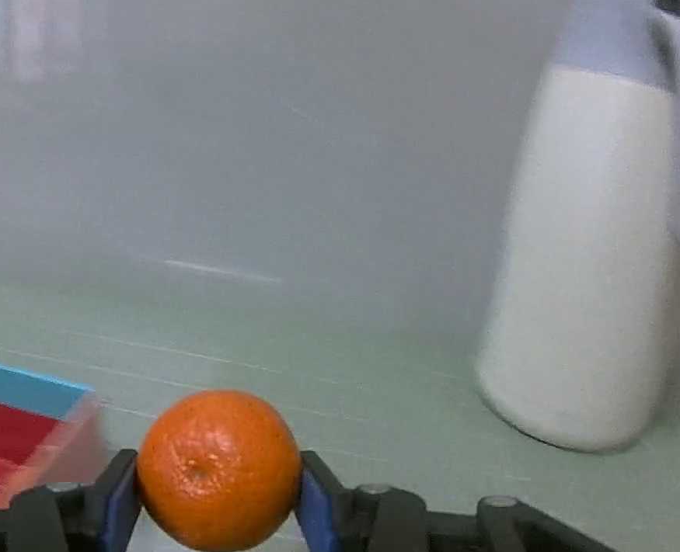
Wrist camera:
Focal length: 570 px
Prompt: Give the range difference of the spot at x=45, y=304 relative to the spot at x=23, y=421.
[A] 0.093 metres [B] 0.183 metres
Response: [B] 0.183 metres

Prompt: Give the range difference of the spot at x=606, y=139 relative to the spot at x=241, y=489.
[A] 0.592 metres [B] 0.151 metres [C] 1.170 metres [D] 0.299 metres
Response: [B] 0.151 metres

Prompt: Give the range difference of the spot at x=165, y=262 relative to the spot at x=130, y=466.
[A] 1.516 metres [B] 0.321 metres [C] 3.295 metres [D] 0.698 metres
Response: [B] 0.321 metres

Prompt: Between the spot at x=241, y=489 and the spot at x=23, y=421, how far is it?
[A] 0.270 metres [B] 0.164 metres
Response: [B] 0.164 metres

